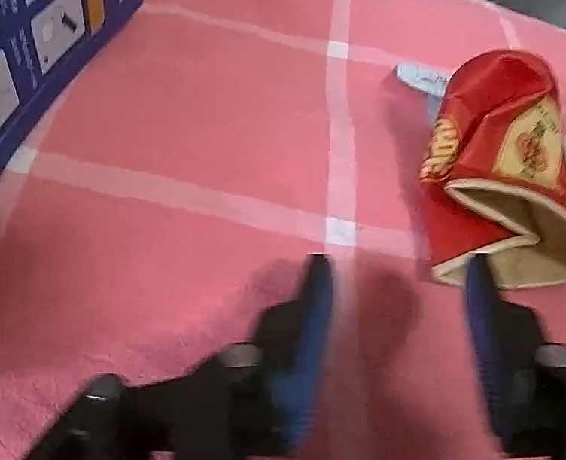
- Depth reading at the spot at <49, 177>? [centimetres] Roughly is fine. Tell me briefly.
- 13 cm.
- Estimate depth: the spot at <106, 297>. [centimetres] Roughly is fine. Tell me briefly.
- About 12 cm from the camera.
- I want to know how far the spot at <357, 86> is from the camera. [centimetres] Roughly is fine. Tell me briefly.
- 19 cm or so.
